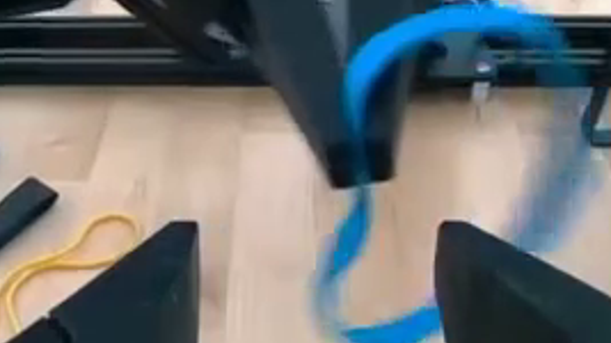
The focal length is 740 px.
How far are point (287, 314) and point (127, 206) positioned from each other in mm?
125

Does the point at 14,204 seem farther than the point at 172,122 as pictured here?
No

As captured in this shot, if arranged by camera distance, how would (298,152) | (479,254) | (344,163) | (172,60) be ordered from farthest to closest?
(172,60) > (298,152) > (344,163) > (479,254)

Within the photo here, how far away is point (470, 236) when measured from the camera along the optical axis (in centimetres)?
10.2

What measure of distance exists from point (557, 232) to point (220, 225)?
19.3 cm

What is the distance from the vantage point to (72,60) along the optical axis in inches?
21.40

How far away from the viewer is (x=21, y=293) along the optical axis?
15.34 inches

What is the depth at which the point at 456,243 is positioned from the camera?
0.103 meters

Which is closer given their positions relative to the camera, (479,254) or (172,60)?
(479,254)

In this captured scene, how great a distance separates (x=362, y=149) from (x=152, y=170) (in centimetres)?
37.0

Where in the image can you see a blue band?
(445, 156)

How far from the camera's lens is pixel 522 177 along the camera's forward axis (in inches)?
18.69

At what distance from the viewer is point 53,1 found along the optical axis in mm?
183

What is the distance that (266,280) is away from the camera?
0.403m

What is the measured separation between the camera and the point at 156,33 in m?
0.532

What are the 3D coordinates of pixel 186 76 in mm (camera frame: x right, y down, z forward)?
(-89, -70, 543)

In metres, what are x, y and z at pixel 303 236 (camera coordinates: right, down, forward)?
(-0.002, 0.037, 0.429)

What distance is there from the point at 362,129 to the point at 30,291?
323mm
